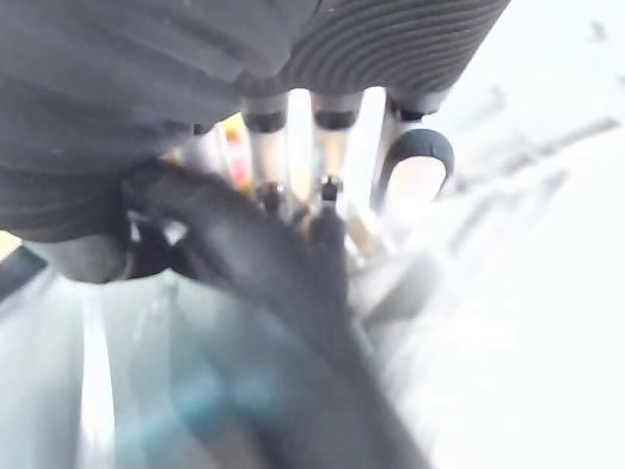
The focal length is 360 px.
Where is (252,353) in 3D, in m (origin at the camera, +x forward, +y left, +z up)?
(0.193, 0.032, -0.065)

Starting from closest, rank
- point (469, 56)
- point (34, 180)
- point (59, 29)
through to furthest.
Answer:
1. point (59, 29)
2. point (34, 180)
3. point (469, 56)

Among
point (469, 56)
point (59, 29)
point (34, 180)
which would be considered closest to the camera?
point (59, 29)

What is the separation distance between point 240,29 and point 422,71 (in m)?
0.05

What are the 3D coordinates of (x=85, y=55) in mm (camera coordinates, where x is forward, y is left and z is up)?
(41, 27, 22)

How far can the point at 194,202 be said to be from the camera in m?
0.09

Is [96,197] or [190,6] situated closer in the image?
[190,6]

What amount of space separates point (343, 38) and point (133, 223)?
65mm

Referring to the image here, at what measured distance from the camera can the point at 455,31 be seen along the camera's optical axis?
0.236ft

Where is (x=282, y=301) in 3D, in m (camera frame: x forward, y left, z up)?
(0.121, 0.010, -0.023)

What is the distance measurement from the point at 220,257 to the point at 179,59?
52 mm

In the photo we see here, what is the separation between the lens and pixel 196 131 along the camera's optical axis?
0.287 feet

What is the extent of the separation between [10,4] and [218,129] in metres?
0.07

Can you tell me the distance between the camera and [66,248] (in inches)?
3.31

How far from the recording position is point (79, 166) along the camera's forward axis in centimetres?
5.9

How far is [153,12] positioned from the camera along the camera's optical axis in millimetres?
42

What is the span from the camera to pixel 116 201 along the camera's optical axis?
8.2 cm

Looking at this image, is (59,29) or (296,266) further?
(296,266)

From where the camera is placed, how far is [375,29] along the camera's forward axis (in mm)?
68

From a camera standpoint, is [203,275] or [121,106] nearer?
[121,106]

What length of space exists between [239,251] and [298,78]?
4.4 centimetres

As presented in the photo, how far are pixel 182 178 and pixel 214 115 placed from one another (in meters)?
0.02

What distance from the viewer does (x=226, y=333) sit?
14.8 centimetres
